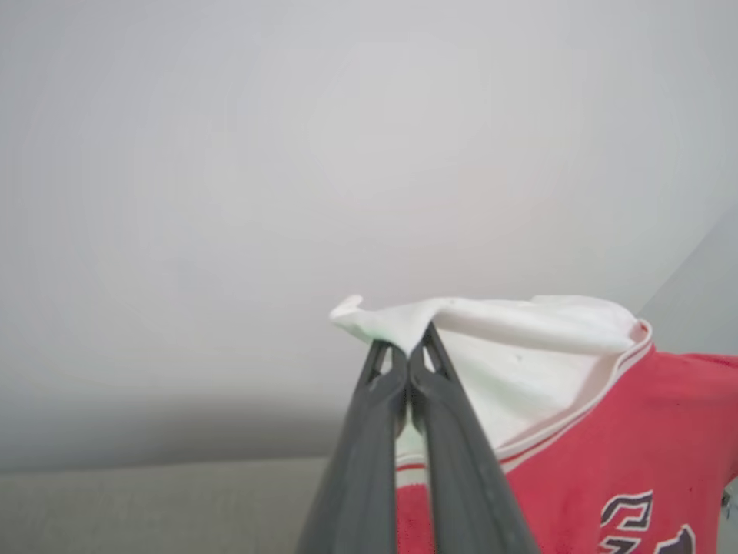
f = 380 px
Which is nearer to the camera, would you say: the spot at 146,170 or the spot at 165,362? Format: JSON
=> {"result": "spot at 146,170"}
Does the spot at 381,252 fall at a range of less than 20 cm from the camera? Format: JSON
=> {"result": false}
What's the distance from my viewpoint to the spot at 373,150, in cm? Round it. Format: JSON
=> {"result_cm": 31}
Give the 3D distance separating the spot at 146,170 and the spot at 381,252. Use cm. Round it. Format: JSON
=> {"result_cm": 20}
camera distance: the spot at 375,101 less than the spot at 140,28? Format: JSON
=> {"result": false}
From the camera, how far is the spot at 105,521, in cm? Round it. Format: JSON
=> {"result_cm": 25}
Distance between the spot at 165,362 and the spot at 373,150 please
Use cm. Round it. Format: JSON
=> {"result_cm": 28}
